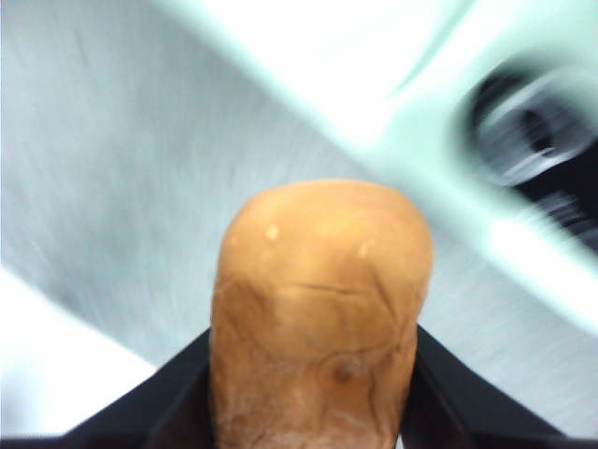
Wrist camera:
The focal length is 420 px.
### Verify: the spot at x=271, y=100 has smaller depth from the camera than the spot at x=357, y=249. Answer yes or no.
No.

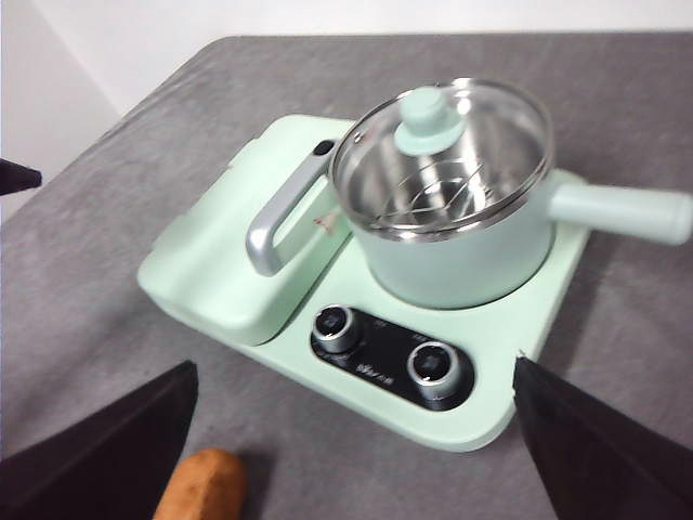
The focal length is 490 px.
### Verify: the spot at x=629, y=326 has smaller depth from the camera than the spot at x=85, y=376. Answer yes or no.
Yes.

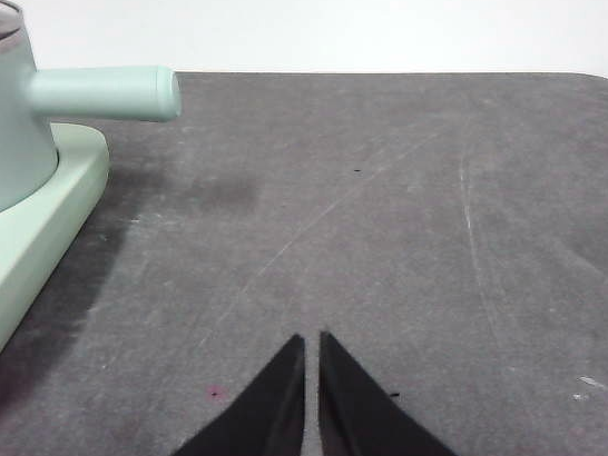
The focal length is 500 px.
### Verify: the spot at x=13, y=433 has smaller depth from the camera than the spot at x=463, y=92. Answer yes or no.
Yes.

